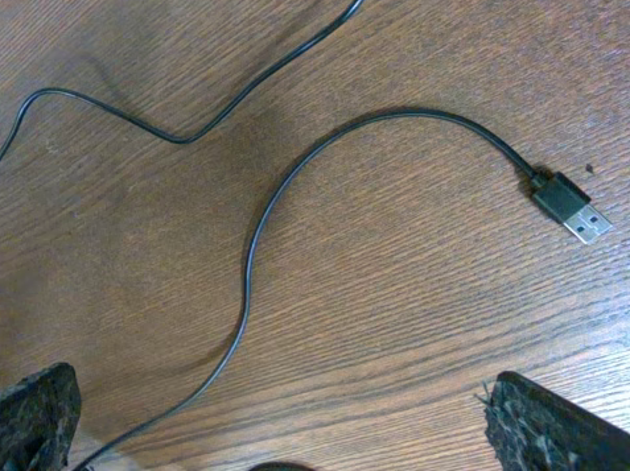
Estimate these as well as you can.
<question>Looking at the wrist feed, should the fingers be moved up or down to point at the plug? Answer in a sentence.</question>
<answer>The gripper, to aim squarely at the plug, must move in the image up.</answer>
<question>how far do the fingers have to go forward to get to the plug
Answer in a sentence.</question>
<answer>In the gripper's forward direction, the gap from the tips to the plug measures 3.7 inches.</answer>
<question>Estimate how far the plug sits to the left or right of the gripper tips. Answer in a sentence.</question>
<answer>The TCP must translate sideways to align with the plug, by 4.3 inches to the right.</answer>
